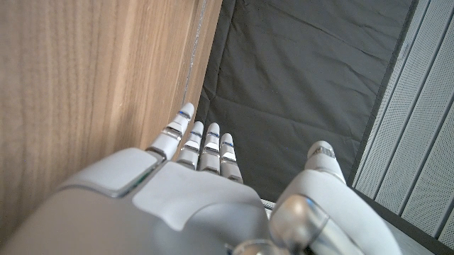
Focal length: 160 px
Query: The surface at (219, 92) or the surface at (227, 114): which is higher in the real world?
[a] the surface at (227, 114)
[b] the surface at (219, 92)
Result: [a]
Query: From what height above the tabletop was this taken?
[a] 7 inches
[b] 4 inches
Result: [b]
